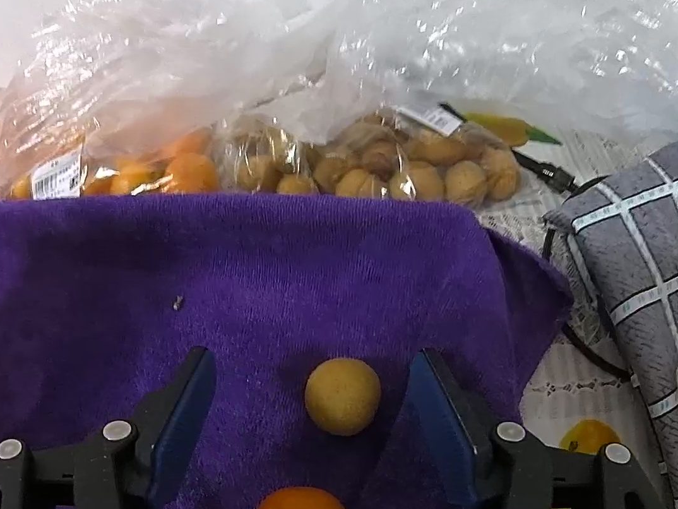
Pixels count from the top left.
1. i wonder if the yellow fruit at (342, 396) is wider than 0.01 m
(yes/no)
yes
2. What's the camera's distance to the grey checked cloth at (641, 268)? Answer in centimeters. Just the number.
12
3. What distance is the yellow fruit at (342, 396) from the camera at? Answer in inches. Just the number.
5
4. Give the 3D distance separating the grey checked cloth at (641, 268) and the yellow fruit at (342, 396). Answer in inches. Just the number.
5
